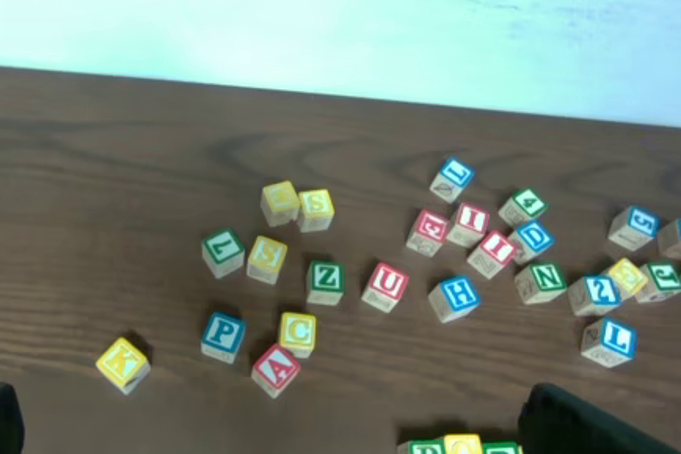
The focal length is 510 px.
Query: Along the gripper's forward direction, how far do the fingertips have left to the yellow block at (463, 451)? No need to be exact.
Result: 21cm
Query: What direction, left or right, puts the gripper in line with the yellow block at (463, 451)?
Result: right
Query: Please tell me how far I should go up or down in the gripper's own frame to center on the yellow block at (463, 451). No need to be exact.
Result: 26cm down
